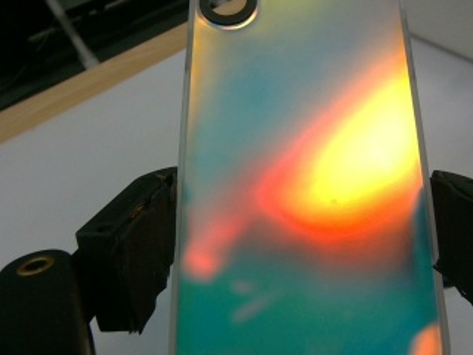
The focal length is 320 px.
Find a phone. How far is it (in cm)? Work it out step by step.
Position in the image: (306, 278)
Endpoints: (179, 177), (426, 177)
Size in the image = 426 − 179 = 247 px
Actual size ≈ 6.2 cm
Distance = focal length × actual size / size in the image = 320 × 6.2 / 247 = 8.0 cm
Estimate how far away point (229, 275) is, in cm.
7.7
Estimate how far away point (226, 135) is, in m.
0.082
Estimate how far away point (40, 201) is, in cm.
27.7
